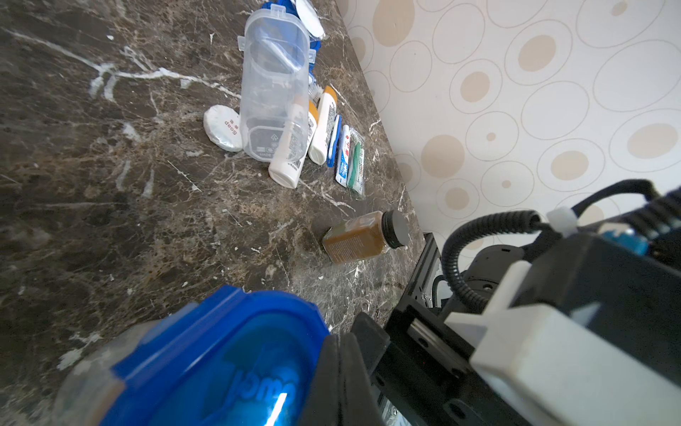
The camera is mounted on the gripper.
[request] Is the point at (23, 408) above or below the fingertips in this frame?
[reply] below
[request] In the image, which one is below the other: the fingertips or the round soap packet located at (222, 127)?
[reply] the fingertips
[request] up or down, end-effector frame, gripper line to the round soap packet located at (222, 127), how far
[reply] up: 2 inches
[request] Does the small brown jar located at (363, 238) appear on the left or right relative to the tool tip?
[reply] right
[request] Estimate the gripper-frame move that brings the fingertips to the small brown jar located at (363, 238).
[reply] right: 1 inch, down: 3 inches and forward: 7 inches
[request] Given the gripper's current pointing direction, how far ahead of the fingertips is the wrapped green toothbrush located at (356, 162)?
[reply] 14 inches
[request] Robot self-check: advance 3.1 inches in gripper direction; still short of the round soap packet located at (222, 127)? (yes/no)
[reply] yes
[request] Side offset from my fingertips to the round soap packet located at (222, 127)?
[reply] left: 5 inches
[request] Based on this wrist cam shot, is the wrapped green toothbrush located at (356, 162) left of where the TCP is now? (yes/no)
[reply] no
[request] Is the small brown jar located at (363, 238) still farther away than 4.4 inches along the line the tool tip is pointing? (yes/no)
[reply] yes
